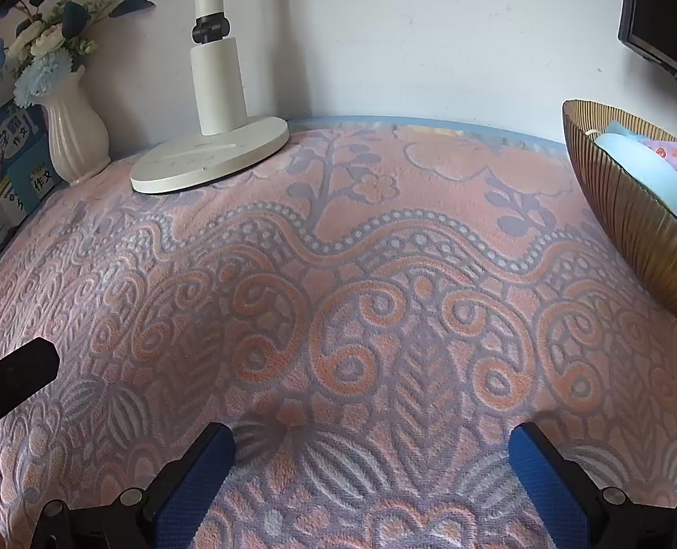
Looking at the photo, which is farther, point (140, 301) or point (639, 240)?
point (140, 301)

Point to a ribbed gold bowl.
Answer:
[648, 253]

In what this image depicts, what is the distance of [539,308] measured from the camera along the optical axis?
0.13 m

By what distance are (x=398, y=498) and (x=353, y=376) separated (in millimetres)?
49

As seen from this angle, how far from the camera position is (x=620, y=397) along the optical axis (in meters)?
0.10

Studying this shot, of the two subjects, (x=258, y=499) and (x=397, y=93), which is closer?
(x=258, y=499)

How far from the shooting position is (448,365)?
0.12m

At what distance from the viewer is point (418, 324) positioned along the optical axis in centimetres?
13.4

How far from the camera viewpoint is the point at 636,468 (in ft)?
0.24

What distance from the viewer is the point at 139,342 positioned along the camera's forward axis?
0.14 m

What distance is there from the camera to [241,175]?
242 mm

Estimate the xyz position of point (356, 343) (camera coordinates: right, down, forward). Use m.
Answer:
(0.007, 0.028, 0.130)

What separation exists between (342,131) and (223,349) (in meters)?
0.24

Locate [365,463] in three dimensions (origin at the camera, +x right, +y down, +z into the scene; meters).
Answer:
(0.008, 0.063, 0.096)

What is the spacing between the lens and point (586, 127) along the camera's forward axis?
0.19 m

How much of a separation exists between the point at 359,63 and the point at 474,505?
0.39m

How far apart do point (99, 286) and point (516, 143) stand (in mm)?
382

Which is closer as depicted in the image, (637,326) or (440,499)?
(440,499)
